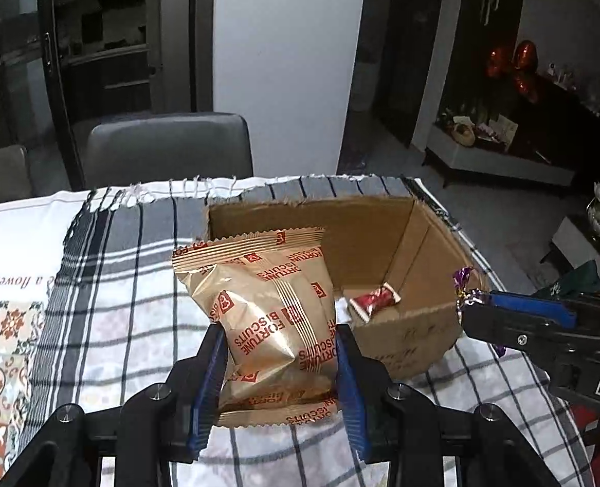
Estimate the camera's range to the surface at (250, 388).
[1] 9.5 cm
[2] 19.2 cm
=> [1] 9.5 cm
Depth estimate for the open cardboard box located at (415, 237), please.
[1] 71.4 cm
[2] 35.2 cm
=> [2] 35.2 cm
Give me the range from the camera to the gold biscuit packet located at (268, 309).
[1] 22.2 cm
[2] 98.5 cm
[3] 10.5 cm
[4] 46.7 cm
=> [3] 10.5 cm
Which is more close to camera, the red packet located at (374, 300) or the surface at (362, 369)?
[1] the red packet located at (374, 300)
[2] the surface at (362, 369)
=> [2] the surface at (362, 369)
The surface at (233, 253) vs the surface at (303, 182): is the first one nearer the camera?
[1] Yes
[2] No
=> [1] Yes
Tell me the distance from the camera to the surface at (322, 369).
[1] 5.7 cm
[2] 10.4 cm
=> [2] 10.4 cm
